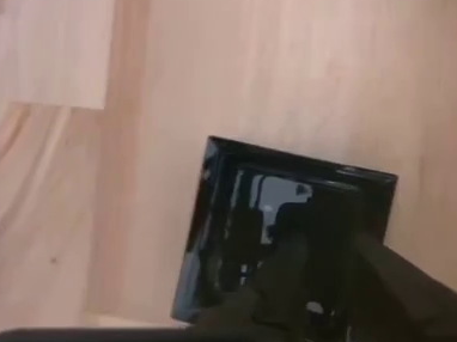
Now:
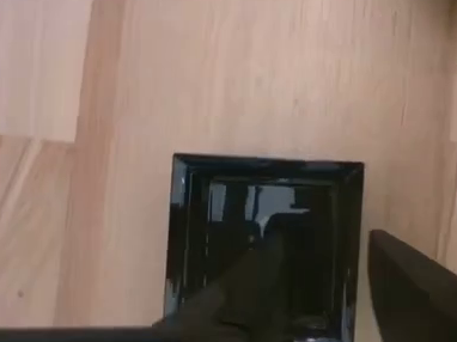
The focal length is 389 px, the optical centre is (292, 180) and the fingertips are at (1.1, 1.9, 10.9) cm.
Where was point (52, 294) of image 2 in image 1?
[84, 262]
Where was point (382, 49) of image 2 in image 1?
[418, 10]
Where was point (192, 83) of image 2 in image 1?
[223, 50]
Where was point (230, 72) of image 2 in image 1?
[262, 37]
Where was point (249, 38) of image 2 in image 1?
[281, 1]
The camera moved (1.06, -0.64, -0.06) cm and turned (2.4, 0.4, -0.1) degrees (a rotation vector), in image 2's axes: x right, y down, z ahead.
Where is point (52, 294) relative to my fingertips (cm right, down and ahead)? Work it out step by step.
Match in image 1: (84, 262)
Lens distortion: small
Corrected for the turn = (84, 262) rotated by (-2.4, -0.4, 0.1) degrees = (78, 279)
Disparity in x = 78 - 52 = 26 px
Pixels from centre = 78 - 292 = -214 px
Depth = (focal length × move right - pixels from centre × move ahead) / disparity = (389 × 1.06 - (-214) × (-0.06)) / 26 = (412.34 - 12.84) / 26 = 399.5 / 26 = 15.4 cm
Right of the camera ≈ -9.7 cm
Down from the camera ≈ 4.5 cm
From the fingertips = (right, down, depth) - fingertips = (-9.7, 4.5, 15.4) - (1.1, 1.9, 10.9) = (-10.8, 2.6, 4.5) cm
Is that point where the fingertips would close? no
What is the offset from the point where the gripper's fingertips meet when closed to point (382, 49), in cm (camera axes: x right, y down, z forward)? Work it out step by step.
Match in image 1: (418, 10)
Lens distortion: small
Corrected for the turn = (418, 10) rotated by (-2.4, -0.4, 0.1) degrees = (413, 30)
Disparity in x = 413 - 382 = 31 px
Pixels from centre = 413 - 292 = 121 px
Depth = (focal length × move right - pixels from centre × move ahead) / disparity = (389 × 1.06 - 121 × (-0.06)) / 31 = (412.34 - (-7.26)) / 31 = 419.6 / 31 = 13.5 cm
Right of the camera = (x - centre x) × depth / focal length = (382 - 292) × 13.5 / 389 = 3.1 cm
Down from the camera = (y - centre y) × depth / focal length = (49 - 180) × 13.5 / 389 = -4.5 cm
From the fingertips = (right, down, depth) - fingertips = (3.1, -4.5, 13.5) - (1.1, 1.9, 10.9) = (2.0, -6.4, 2.6) cm
Is that point where the fingertips would close? no
